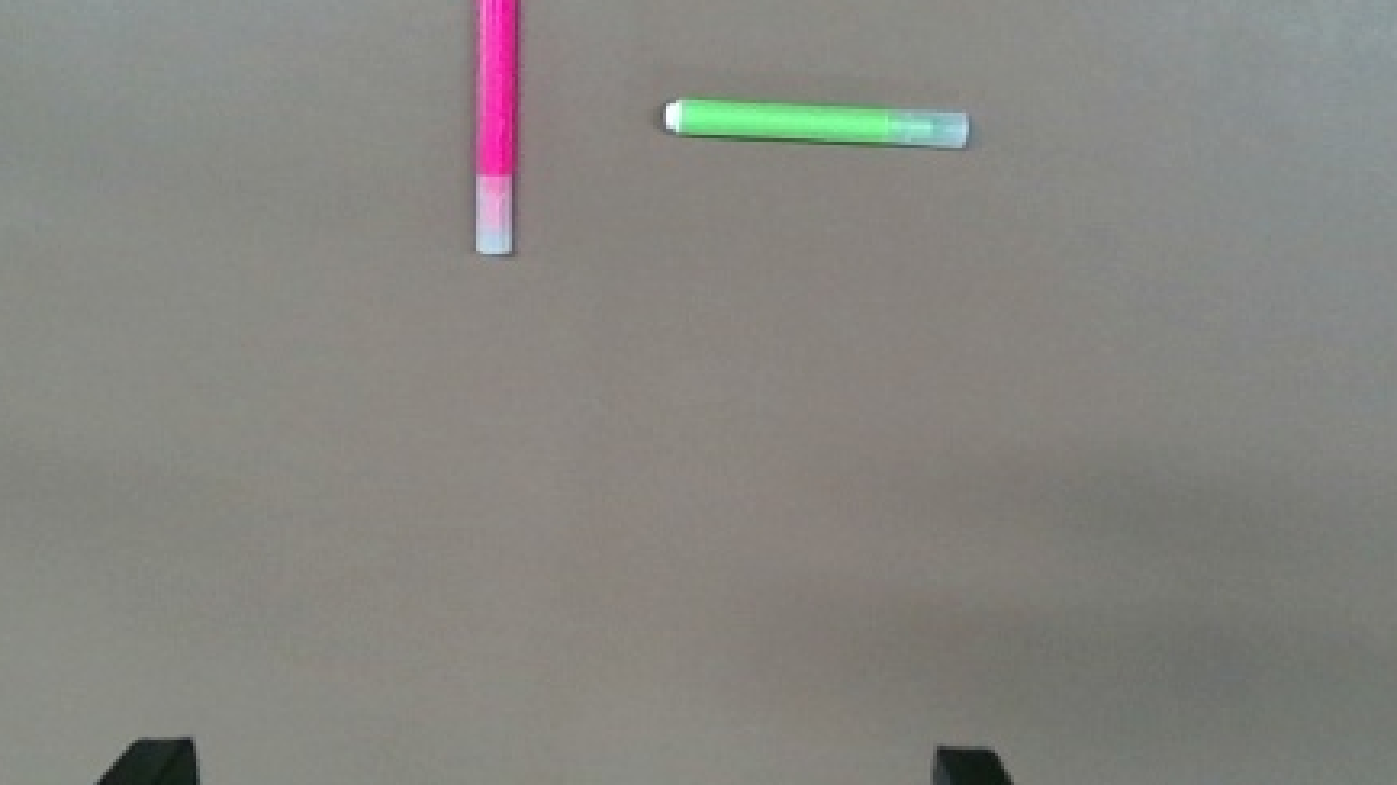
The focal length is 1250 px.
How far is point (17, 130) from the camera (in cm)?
56.8
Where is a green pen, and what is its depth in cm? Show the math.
Location: (819, 123)
Endpoints: (664, 116), (969, 131)
Apparent size = sqrt((969 - 664)^2 + (131 - 116)^2) = 305 px
Real size: about 13.6 cm
Distance = focal length * real size / apparent size = 1250 * 13.6 / 305 = 55.7 cm
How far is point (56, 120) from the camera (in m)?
0.567
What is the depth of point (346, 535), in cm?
60.2
